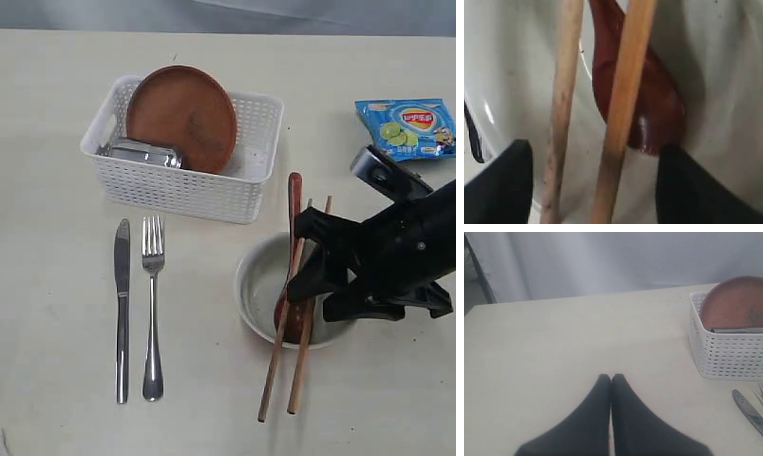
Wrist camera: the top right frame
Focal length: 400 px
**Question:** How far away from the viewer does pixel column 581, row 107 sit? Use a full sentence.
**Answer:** Pixel column 581, row 107 has a depth from the camera of 0.192 meters.

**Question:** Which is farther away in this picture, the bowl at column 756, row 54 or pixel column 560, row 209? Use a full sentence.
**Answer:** Between the bowl at column 756, row 54 and pixel column 560, row 209, the more distant from the lens is pixel column 560, row 209.

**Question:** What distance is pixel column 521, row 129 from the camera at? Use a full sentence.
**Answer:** Looking through the camera, pixel column 521, row 129 is about 0.179 meters away.

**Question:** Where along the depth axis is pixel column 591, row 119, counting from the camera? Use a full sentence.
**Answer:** In this image, the depth of pixel column 591, row 119 is roughly 0.193 meters.

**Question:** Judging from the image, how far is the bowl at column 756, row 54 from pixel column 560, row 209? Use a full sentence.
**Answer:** The segment joining the bowl at column 756, row 54 and pixel column 560, row 209 has a length of 0.097 meters.

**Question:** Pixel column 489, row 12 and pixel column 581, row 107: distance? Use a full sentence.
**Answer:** distance from pixel column 489, row 12 to pixel column 581, row 107 is roughly 0.063 meters

